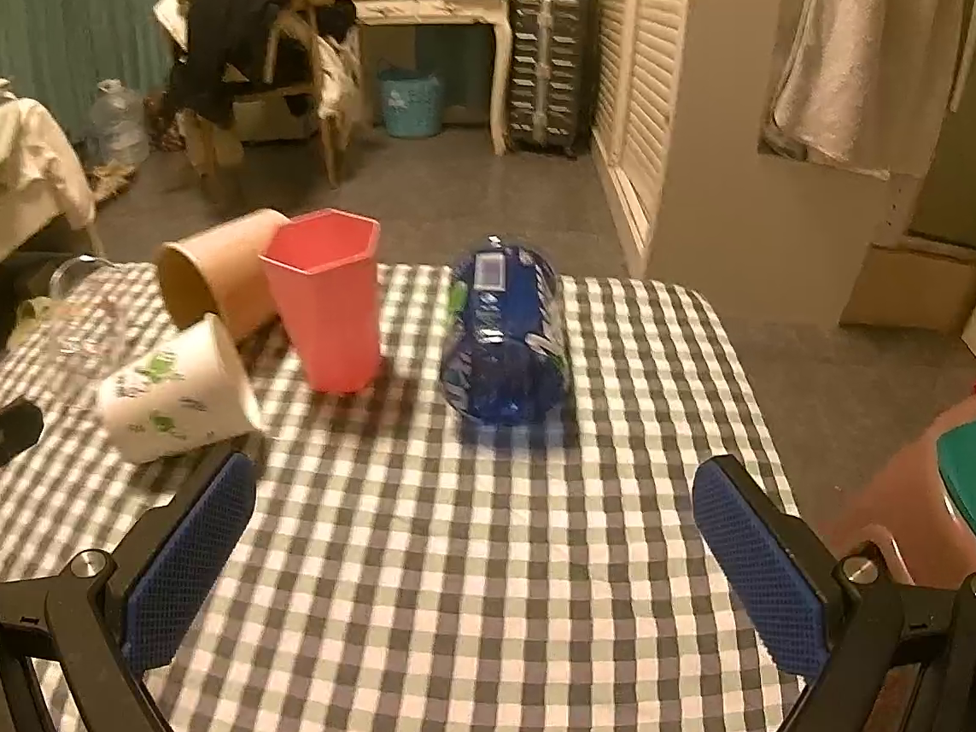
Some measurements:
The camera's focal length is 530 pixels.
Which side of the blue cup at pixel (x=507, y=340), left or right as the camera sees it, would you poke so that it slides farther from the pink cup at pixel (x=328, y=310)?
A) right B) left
B
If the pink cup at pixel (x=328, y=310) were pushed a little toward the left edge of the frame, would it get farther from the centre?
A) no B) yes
B
